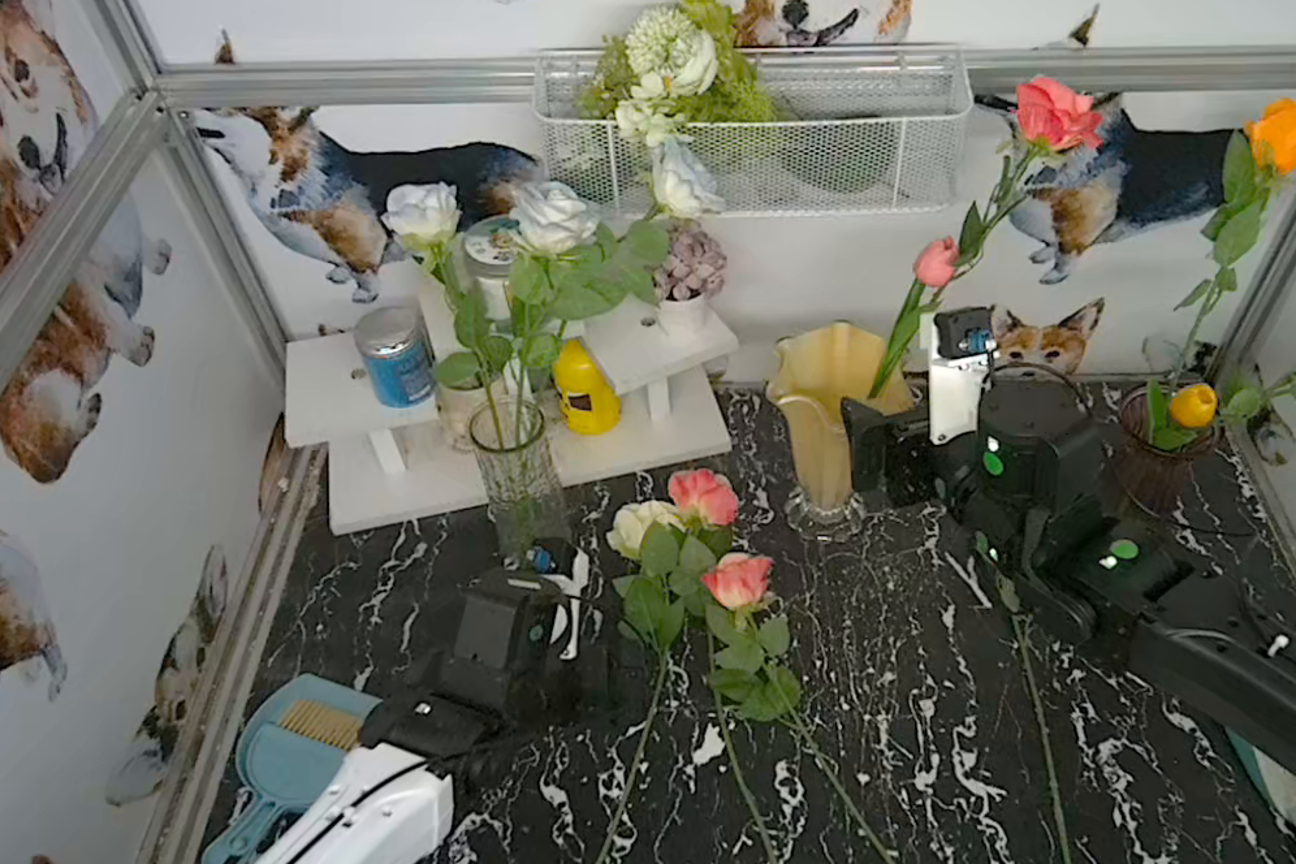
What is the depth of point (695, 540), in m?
1.052
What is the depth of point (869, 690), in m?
0.972
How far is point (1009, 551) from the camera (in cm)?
62.1
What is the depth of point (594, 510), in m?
1.123
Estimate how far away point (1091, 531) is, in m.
0.614
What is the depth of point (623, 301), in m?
0.904
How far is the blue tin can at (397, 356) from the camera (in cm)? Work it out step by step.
Real size: about 11.0 cm
Opposite edges: (382, 303), (412, 408)
Apparent size = sqrt((412 - 382)^2 + (408 - 303)^2) = 109 px
Focal length: about 970 px
Depth = focal length * real size / apparent size = 970 * 11.0 / 109 = 97.9 cm
